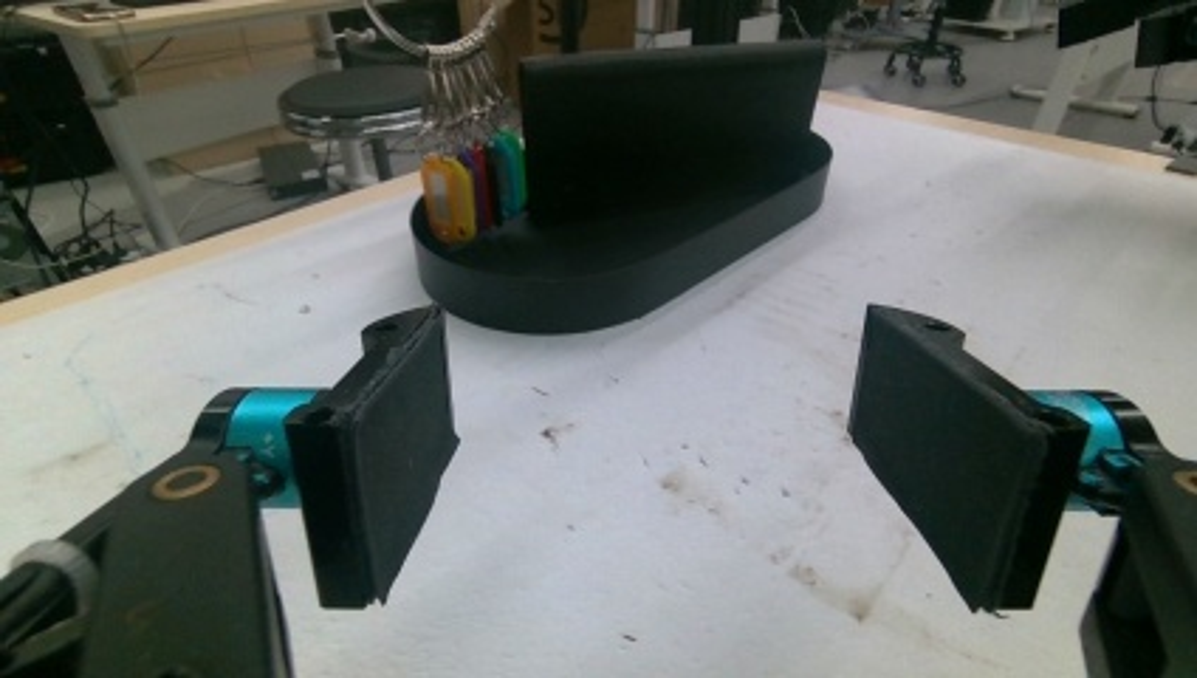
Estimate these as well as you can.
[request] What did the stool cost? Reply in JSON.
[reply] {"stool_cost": null, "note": "can't tell from the photo"}
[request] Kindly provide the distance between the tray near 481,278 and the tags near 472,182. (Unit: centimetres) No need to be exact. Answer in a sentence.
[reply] They're about 7 cm apart.
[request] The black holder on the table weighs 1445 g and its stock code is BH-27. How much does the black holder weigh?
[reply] The black holder weighs 1445 g.
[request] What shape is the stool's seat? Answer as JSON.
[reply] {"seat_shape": "round"}
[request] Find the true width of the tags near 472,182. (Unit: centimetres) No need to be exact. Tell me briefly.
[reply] Around 5 cm across.
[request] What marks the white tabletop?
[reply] Brown smudges and dark specks
